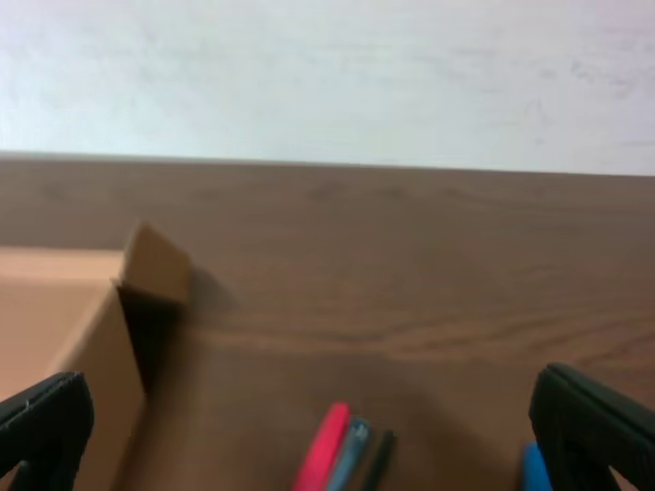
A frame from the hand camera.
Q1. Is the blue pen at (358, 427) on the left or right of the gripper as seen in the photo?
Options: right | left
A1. right

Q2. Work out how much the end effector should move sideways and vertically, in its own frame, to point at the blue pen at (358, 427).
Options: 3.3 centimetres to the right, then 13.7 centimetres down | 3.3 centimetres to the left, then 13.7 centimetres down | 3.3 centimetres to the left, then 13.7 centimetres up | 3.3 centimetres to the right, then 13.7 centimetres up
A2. 3.3 centimetres to the right, then 13.7 centimetres down

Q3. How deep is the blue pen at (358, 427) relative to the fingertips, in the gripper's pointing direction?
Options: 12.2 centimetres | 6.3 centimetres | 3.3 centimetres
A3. 12.2 centimetres

